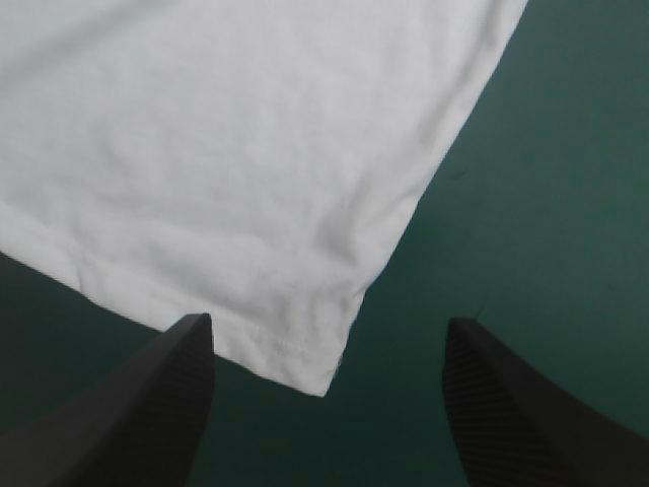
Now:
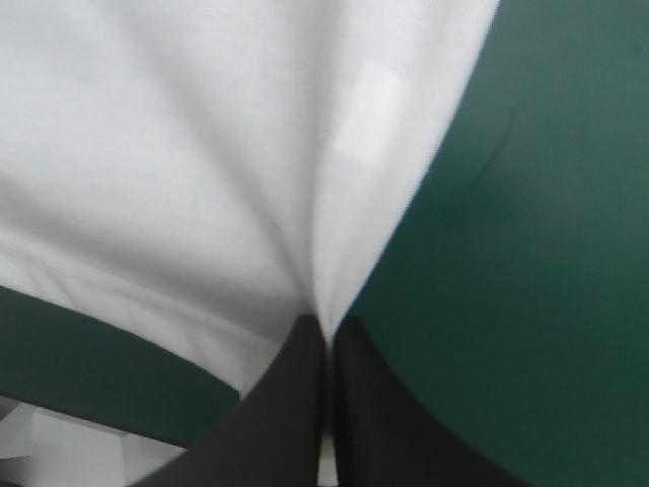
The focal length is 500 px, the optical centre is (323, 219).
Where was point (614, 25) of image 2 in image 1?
[546, 250]
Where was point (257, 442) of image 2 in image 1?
on the gripper
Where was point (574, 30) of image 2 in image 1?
[523, 251]
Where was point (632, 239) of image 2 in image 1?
[563, 383]
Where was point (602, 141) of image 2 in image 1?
[542, 319]
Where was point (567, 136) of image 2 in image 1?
[520, 314]
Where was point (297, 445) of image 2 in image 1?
on the gripper
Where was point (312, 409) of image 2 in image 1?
on the gripper
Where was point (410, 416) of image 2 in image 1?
on the gripper
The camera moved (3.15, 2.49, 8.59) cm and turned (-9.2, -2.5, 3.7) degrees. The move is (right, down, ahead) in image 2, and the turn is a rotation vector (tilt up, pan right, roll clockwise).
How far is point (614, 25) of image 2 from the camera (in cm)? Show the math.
Match in image 1: (546, 250)
Lens distortion: small
Corrected for the turn = (546, 250) rotated by (9.2, 2.5, -3.7) degrees = (573, 154)
Parallax in y = 154 - 25 = 129 px
Pixels from centre = 154 - 219 = -65 px
Depth = (focal length · move down - pixels from centre · move ahead) / parallax = (500 · 2.49 - (-65) · 8.59) / 129 = (1245 - (-558.35)) / 129 = 1803.35 / 129 = 14.0 cm
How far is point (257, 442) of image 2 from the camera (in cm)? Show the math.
Match in image 1: it moves with the camera, so can't triangulate
Depth by eye ≈ 6.9 cm
